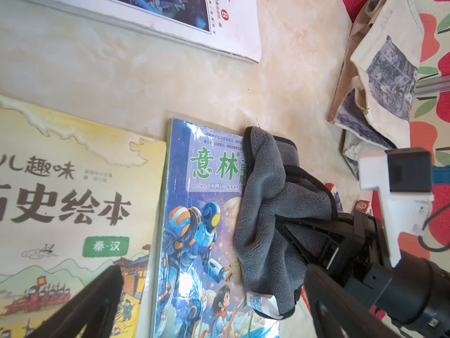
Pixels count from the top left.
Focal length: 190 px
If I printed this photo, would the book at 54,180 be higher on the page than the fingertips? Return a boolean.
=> True.
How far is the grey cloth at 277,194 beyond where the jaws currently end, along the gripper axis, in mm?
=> Roughly 119 millimeters.
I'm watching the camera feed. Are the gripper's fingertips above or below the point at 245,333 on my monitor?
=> The gripper's fingertips appear above the point at 245,333 in the photo.
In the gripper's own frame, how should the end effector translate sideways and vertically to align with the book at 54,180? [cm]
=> The alignment correction needed for the book at 54,180 in the end effector's frame is 10.8 centimeters to the left and 2.2 centimeters up.
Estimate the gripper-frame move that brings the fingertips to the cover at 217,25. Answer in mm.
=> Measured from the fingertips in the end effector's frame, the cover at 217,25 lies 5 millimeters to the right, 122 millimeters up and 181 millimeters forward.
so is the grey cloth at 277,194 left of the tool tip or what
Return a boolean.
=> false
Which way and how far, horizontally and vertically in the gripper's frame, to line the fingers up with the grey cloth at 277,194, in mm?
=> Move the gripper 74 millimeters to the right and 38 millimeters down.
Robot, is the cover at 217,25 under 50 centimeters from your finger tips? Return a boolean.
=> true
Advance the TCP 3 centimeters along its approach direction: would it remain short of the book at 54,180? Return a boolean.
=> true
